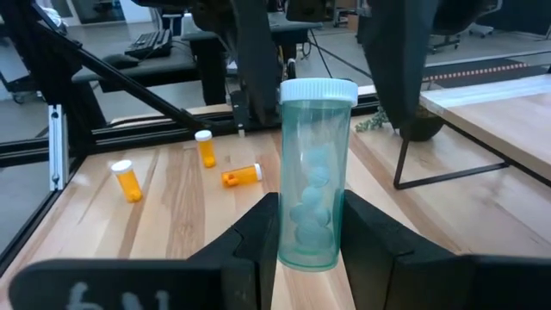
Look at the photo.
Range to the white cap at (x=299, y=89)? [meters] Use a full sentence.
In this image, the depth of the white cap at (x=299, y=89) is roughly 0.093 m.
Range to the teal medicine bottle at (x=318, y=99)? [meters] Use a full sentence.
In this image, the depth of the teal medicine bottle at (x=318, y=99) is roughly 0.093 m.
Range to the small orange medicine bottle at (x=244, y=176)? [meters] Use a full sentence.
In this image, the depth of the small orange medicine bottle at (x=244, y=176) is roughly 0.444 m.
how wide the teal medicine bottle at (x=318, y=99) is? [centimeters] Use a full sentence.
To grasp the teal medicine bottle at (x=318, y=99), the gripper must open about 2.3 cm.
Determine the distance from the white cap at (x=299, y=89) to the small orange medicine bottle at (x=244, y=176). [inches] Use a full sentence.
The white cap at (x=299, y=89) and the small orange medicine bottle at (x=244, y=176) sit about 14.2 in from each other.
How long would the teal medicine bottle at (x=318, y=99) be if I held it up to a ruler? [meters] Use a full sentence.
Measured end to end, the teal medicine bottle at (x=318, y=99) is approximately 0.067 m.
